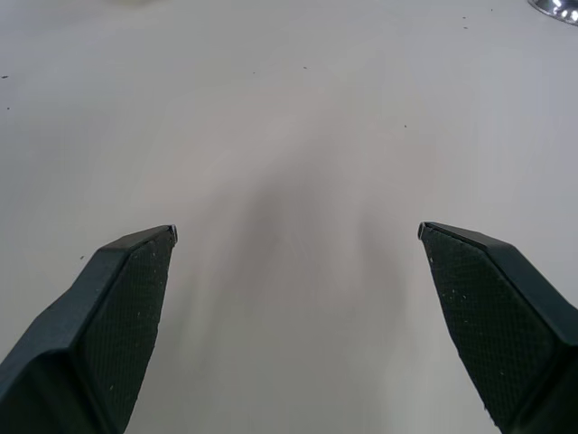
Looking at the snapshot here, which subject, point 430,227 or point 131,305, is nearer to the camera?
point 131,305

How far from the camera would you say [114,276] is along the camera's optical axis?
0.221ft

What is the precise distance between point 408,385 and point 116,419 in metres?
0.10

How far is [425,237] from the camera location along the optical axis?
10.1 centimetres

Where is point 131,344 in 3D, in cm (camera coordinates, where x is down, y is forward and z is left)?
(2.6, 7.1, 3.1)

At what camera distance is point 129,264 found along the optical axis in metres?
0.07

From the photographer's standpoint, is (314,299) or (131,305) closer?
(131,305)

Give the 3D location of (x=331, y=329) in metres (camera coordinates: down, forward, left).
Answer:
(0.045, 0.140, -0.019)

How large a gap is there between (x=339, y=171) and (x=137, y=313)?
14.9 cm

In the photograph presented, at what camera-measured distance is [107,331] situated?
6.3cm

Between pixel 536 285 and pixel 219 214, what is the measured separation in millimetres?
133

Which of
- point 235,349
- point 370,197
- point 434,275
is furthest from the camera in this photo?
point 370,197

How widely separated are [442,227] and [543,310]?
0.04 meters

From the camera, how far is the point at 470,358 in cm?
7.7

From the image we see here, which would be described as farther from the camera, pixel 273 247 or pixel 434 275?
pixel 273 247

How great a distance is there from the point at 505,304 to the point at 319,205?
0.12 meters

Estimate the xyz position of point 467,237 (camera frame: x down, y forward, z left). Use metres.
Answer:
(0.005, 0.081, -0.042)

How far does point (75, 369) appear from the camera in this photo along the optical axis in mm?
56

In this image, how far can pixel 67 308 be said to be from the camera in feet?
0.20

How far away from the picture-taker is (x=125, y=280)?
0.229 feet

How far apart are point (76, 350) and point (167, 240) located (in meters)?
0.04

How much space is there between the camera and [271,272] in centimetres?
15.5

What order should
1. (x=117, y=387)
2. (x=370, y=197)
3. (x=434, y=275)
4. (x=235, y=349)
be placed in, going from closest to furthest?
1. (x=117, y=387)
2. (x=434, y=275)
3. (x=235, y=349)
4. (x=370, y=197)
